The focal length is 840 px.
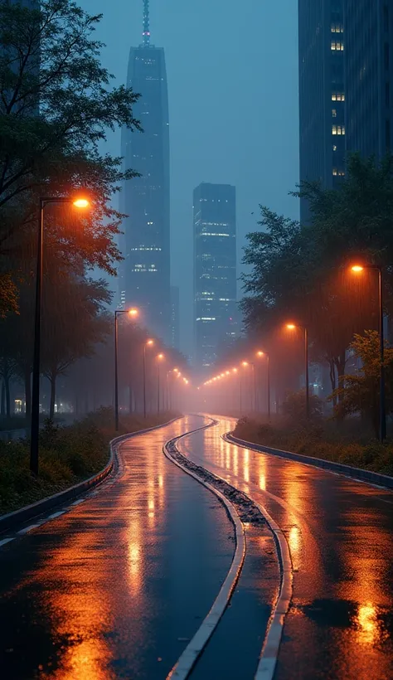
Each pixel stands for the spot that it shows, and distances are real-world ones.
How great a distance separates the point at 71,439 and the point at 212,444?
57.2 ft

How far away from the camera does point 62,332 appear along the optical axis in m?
45.4

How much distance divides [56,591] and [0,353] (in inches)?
1743

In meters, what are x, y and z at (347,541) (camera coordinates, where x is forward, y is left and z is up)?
(12.79, -2.31, -3.08)

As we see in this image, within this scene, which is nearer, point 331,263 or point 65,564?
point 65,564

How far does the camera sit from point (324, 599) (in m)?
8.63

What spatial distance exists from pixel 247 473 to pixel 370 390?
10.9m

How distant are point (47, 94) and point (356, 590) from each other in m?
21.7

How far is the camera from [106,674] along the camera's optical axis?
6.00 meters

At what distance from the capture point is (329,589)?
922 centimetres

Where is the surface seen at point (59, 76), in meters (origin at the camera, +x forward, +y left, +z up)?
(27.00, 4.42, 8.47)

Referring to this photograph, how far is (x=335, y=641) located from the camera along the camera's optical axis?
691 cm

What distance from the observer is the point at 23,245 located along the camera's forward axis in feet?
89.1

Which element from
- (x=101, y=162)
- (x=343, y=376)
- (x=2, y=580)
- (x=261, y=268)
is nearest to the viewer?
(x=2, y=580)

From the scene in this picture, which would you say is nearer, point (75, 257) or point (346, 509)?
point (346, 509)

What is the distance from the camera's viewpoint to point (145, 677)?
592 centimetres

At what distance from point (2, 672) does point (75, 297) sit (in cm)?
3859

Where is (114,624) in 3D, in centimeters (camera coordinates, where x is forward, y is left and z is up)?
(755, 73, -255)

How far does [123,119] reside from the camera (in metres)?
27.4

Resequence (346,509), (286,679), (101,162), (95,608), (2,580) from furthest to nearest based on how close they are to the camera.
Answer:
(101,162), (346,509), (2,580), (95,608), (286,679)

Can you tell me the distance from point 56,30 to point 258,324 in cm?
3393

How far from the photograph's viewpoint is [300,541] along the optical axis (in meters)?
12.9

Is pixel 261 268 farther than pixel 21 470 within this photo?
Yes
